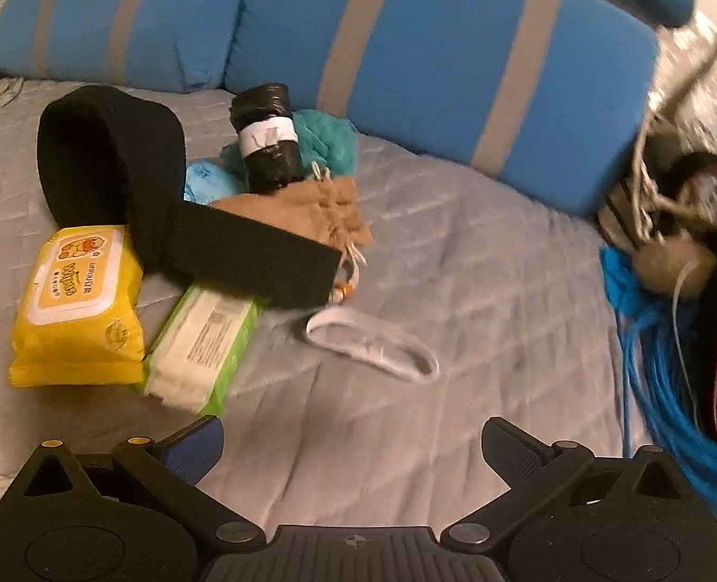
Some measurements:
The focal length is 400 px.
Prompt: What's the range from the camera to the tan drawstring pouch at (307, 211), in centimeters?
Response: 28.2

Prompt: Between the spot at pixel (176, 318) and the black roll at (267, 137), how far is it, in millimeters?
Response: 141

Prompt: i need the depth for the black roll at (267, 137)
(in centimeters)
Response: 26.3

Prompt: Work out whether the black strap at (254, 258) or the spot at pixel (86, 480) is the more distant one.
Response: black strap at (254, 258)

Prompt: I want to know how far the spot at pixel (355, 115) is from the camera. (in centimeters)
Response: 47.9

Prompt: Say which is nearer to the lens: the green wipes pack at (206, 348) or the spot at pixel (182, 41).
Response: green wipes pack at (206, 348)

